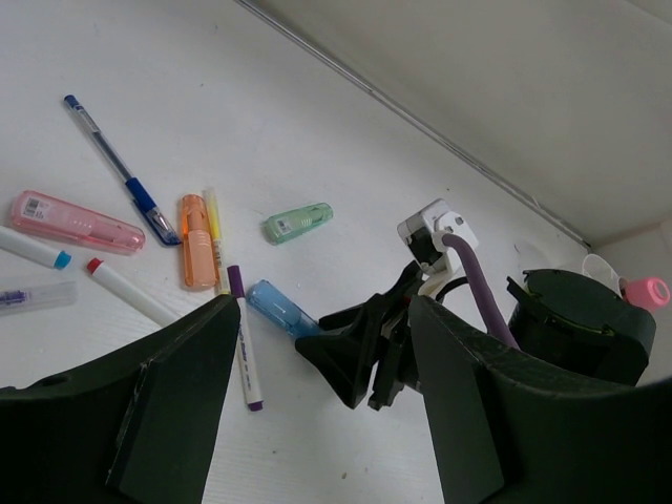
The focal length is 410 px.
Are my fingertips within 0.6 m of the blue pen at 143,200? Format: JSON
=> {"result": true}
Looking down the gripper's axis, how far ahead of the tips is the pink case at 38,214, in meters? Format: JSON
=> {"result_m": 0.118}
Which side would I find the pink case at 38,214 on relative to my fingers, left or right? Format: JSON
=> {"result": "left"}
